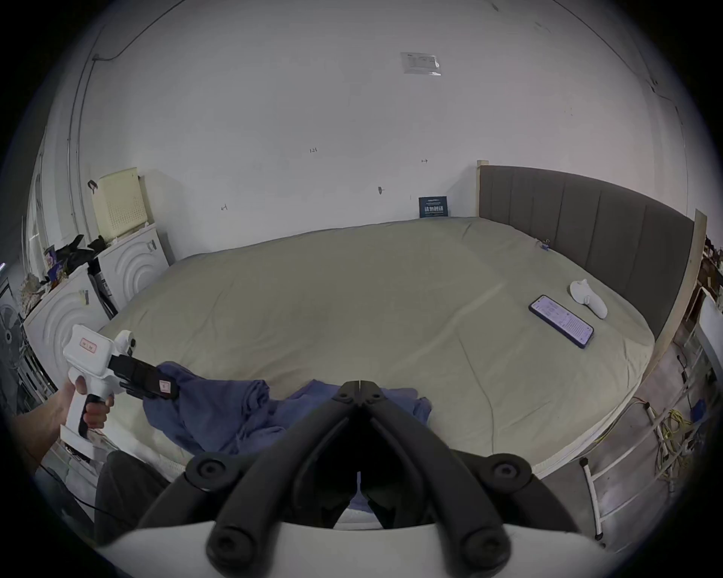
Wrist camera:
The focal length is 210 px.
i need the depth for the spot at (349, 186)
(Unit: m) 1.111
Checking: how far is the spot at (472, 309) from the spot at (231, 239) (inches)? 55.6
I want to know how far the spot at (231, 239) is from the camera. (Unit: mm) 1225
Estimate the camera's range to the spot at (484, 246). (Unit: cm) 66.8
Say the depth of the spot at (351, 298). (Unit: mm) 511
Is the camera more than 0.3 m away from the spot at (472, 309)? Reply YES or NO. YES
